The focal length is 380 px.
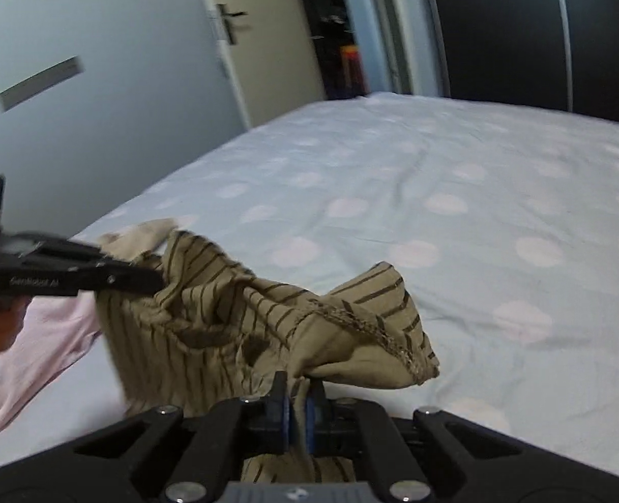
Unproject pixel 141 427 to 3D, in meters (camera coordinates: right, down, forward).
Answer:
(-0.039, 0.040, 0.074)

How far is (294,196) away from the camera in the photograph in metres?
0.73

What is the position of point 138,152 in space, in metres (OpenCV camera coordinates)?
(-0.836, -0.506, 1.705)

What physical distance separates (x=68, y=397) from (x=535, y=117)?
3.980 feet

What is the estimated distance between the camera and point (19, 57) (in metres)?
1.16

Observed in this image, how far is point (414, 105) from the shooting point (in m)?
1.14

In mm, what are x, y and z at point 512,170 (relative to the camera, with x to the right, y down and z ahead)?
(386, -162, 643)

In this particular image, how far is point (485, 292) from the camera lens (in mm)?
403

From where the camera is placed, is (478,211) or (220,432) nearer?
(220,432)

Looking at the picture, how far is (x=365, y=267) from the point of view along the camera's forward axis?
0.49 metres

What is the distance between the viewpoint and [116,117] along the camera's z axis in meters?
1.58

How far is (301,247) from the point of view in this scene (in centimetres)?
56.5

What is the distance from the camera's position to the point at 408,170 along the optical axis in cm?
72.2

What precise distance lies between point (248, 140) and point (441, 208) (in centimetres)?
79.0

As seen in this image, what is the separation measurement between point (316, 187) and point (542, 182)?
0.43 metres

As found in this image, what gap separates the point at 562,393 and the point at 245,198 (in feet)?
2.19

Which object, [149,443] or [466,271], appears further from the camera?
[466,271]

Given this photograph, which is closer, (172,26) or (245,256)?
(245,256)

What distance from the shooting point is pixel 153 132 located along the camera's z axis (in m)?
1.73

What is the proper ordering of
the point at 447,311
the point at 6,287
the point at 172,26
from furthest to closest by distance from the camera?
the point at 172,26 → the point at 447,311 → the point at 6,287

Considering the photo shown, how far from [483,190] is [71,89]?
1.72 metres

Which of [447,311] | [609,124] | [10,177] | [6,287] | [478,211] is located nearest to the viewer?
[6,287]

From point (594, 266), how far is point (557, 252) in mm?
57
